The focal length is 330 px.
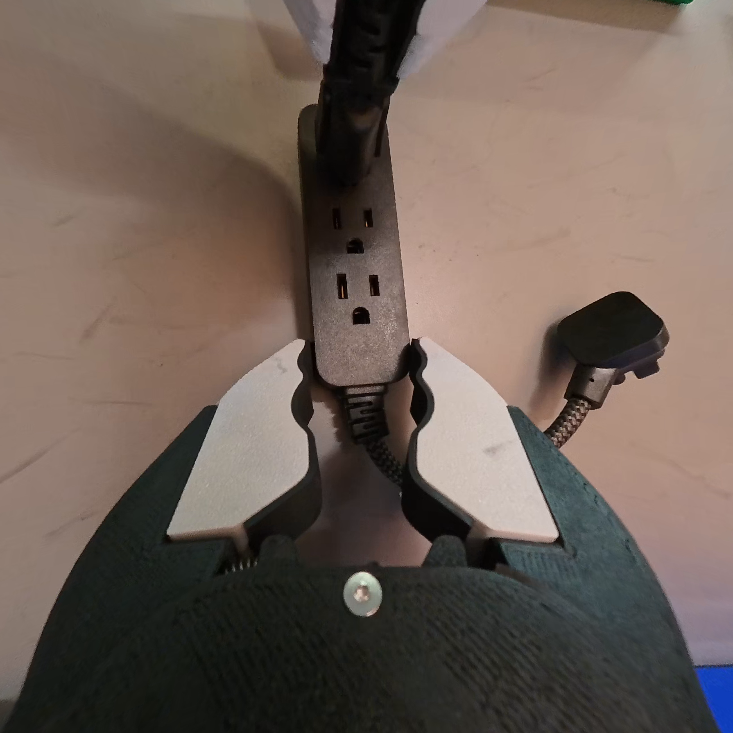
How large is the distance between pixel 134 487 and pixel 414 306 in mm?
128

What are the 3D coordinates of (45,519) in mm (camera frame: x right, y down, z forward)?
(-120, 57, 122)

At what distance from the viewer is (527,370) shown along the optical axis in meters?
0.17

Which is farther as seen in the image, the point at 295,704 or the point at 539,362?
the point at 539,362

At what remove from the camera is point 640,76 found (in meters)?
0.20

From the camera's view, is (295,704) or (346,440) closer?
(295,704)

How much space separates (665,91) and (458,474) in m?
0.29

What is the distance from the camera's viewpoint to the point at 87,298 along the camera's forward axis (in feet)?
0.44

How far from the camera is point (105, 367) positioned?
0.431 ft

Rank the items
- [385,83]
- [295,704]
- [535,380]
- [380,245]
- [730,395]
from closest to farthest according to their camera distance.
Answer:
[295,704] → [385,83] → [380,245] → [535,380] → [730,395]

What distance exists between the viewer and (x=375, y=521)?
14.5 cm

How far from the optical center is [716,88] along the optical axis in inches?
8.49

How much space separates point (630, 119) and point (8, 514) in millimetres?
362

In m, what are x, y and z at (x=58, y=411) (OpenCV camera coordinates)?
(-0.119, 0.017, 0.126)

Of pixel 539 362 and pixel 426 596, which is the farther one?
pixel 539 362

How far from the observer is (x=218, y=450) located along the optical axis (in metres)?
0.08

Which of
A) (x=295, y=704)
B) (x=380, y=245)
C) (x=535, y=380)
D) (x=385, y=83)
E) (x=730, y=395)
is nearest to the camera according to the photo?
(x=295, y=704)

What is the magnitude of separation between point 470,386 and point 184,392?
11.3 centimetres

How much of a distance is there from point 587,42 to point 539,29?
0.03 meters

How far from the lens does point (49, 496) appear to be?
0.12 metres

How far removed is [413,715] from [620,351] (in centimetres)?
14.7

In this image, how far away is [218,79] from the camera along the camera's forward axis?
153 millimetres

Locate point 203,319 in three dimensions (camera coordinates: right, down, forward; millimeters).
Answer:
(-70, -20, 141)
